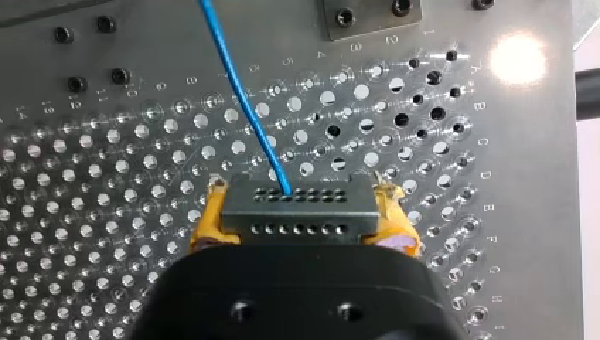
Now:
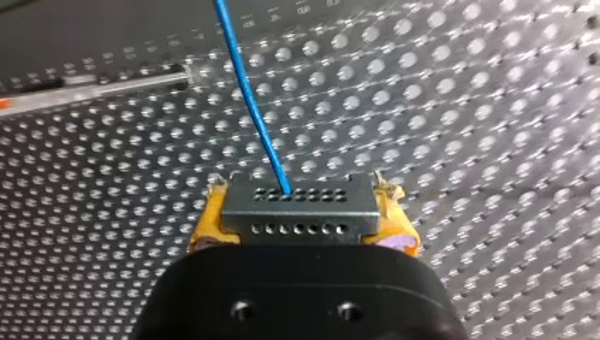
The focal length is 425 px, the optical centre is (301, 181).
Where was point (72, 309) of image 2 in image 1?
out of view
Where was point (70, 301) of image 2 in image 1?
out of view
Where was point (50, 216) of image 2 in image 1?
out of view
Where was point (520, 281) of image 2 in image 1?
out of view
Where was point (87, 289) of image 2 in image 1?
out of view
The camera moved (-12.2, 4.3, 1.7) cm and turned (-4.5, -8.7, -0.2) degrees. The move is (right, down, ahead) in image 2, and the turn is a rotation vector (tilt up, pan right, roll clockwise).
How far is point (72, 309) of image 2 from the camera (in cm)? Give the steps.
In image 1: out of view, so can't triangulate
Estimated depth ≈ 46.6 cm
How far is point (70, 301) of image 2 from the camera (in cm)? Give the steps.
In image 1: out of view, so can't triangulate
Estimated depth ≈ 46.3 cm
